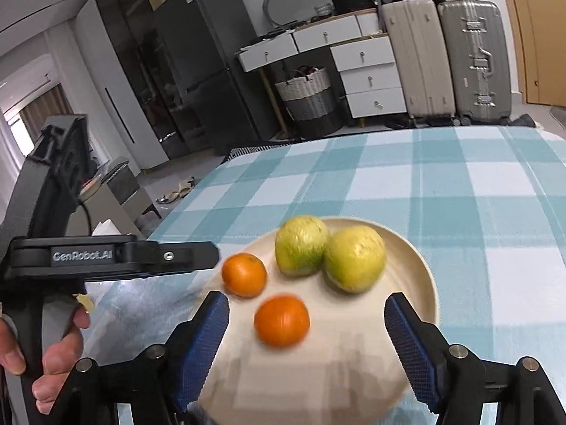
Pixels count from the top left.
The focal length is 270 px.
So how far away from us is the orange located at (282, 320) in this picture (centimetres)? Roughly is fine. About 18 centimetres
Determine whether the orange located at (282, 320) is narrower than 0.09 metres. Yes
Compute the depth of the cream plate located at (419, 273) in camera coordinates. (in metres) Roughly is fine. About 0.19 metres
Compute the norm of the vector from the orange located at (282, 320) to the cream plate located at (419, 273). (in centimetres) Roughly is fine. About 11 centimetres
